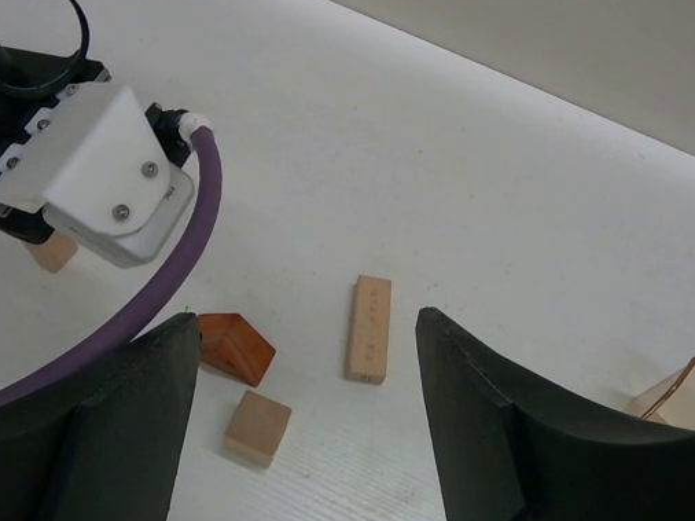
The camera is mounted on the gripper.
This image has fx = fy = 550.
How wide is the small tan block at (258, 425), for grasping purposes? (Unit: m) About 0.031 meters across.
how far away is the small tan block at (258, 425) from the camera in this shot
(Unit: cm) Close to 30.9 centimeters.
